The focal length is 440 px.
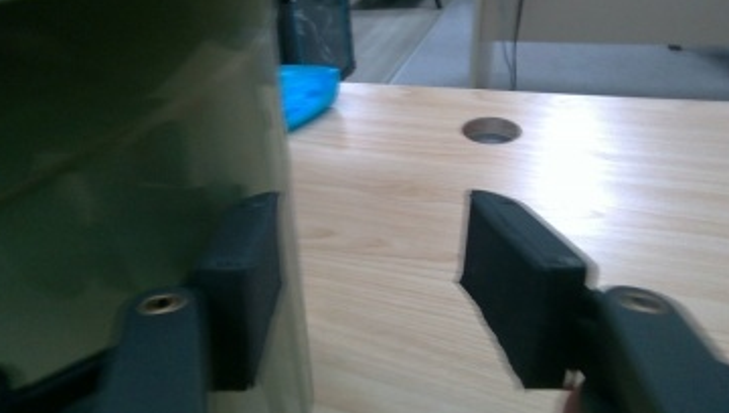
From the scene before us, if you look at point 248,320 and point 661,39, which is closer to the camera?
point 248,320

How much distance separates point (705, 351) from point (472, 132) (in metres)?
0.35

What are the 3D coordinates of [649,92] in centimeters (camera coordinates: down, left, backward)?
(-46.8, -115.8, -185.3)

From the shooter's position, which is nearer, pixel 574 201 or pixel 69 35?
pixel 69 35

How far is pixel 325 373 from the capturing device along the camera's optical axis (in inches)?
8.60

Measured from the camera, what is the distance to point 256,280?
0.240 ft

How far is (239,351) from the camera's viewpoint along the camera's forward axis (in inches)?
2.88

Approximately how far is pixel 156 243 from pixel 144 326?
0.082ft

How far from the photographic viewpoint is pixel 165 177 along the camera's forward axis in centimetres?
7.8

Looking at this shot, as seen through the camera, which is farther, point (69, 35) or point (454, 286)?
point (454, 286)

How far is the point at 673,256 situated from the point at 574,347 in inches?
9.17

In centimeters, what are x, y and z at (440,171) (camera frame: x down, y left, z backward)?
(-2.8, -5.9, -34.9)

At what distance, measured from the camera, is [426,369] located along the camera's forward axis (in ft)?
0.71

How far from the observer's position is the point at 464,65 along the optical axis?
2.22 meters

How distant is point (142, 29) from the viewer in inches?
2.64

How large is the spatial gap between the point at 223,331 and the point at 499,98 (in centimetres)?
42.2

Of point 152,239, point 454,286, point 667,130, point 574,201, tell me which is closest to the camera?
point 152,239

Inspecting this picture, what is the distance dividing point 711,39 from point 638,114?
1.27m

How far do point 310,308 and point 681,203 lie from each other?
0.810 ft

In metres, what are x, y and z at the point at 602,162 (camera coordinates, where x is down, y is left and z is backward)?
(-0.033, -0.178, -0.340)

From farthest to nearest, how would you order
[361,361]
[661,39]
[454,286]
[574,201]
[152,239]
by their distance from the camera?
[661,39]
[574,201]
[454,286]
[361,361]
[152,239]

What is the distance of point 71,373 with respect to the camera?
0.06 metres

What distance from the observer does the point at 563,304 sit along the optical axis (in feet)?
0.24
